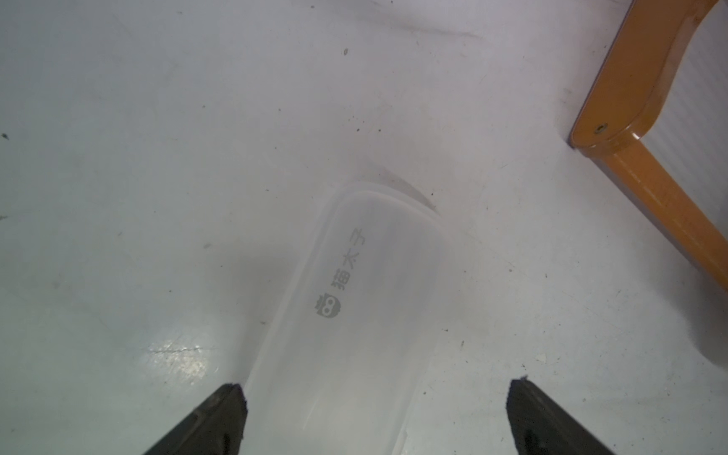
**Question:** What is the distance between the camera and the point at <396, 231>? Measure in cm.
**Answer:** around 14.7 centimeters

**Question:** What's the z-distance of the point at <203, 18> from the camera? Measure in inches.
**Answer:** around 4.8 inches

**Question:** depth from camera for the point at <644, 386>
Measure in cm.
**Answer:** around 20.2 centimeters

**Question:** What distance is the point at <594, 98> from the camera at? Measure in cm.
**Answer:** around 18.0 centimeters

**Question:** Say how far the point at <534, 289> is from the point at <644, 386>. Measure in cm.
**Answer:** around 12.6 centimeters

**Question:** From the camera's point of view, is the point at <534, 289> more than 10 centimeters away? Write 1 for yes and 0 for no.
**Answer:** 1

